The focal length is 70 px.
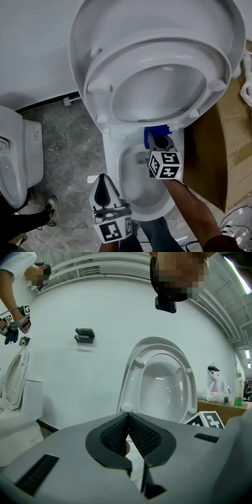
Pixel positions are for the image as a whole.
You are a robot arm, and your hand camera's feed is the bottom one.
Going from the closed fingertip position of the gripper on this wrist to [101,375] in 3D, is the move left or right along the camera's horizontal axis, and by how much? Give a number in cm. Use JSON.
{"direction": "left", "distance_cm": 22.4}

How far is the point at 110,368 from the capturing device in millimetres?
648

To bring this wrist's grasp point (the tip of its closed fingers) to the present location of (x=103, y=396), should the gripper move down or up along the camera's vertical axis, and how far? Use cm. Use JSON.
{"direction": "down", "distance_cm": 11.1}

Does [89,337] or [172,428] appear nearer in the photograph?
[172,428]

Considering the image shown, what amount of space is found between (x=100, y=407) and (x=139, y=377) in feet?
1.62

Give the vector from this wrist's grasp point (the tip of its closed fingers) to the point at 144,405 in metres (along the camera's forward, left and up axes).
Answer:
(0.218, -0.079, -0.079)

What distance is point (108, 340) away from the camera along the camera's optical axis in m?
0.67

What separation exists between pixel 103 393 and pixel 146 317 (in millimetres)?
986

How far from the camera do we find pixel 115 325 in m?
0.69

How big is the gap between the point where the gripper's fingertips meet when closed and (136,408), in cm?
17.4

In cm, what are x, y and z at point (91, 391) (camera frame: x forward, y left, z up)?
(61.9, 30.5, -11.6)

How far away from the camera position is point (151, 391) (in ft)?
1.14

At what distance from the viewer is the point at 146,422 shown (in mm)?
79

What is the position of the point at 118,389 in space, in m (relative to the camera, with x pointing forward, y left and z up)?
(0.642, 0.062, -0.097)

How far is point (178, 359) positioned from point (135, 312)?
0.82m

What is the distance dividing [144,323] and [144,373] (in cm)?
70.8

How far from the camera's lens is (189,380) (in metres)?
0.33

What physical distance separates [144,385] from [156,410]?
0.442 feet

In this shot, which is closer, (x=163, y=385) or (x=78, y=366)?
(x=163, y=385)

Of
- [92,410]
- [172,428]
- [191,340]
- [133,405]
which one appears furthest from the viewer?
[191,340]

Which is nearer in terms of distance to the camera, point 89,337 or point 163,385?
point 163,385

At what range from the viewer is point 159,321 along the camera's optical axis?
2.455 feet

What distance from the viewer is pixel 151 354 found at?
0.32 metres

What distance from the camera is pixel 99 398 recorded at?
0.62 meters

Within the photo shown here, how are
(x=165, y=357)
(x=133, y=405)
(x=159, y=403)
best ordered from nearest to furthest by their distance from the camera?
(x=133, y=405) < (x=159, y=403) < (x=165, y=357)

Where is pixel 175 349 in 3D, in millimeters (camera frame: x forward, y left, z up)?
(331, -255, 147)

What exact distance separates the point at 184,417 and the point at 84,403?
73.7 cm
